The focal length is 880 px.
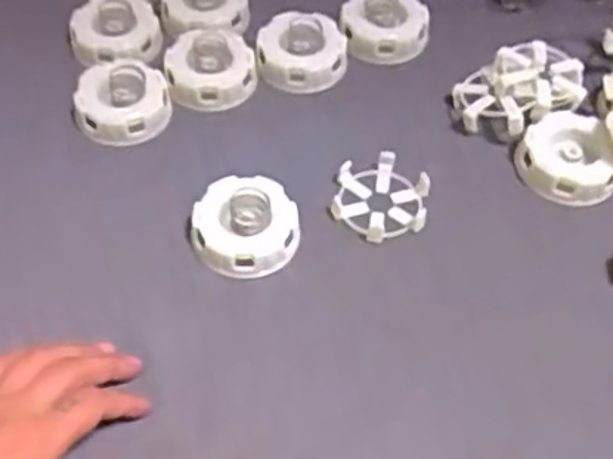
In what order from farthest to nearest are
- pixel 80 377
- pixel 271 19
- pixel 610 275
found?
pixel 271 19 → pixel 610 275 → pixel 80 377

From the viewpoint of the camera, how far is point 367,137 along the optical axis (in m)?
0.57

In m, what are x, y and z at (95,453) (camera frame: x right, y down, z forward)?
(-0.107, 0.114, 0.442)

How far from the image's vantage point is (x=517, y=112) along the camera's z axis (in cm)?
57.0

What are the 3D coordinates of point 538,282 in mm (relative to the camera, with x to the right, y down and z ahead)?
(134, 31, 524)

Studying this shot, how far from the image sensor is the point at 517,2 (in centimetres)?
66.5

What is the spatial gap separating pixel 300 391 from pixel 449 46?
0.29m

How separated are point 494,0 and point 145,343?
1.224 feet

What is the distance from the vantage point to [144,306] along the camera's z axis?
1.661 ft

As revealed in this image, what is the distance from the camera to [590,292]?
0.52 meters

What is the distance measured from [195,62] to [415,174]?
16.6cm

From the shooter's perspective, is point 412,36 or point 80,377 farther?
point 412,36

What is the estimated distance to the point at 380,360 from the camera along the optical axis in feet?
1.59

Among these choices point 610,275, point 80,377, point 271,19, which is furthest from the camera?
point 271,19

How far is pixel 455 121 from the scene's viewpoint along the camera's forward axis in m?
0.59

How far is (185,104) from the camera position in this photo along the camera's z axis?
1.931 feet

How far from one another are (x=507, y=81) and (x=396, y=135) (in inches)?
3.14

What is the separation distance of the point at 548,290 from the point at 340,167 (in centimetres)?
14.3

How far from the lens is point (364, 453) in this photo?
45.3 centimetres

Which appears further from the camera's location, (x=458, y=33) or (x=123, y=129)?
(x=458, y=33)

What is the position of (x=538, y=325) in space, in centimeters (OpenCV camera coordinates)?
(13.0, 5.4, 50.6)

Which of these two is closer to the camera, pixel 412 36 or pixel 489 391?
pixel 489 391
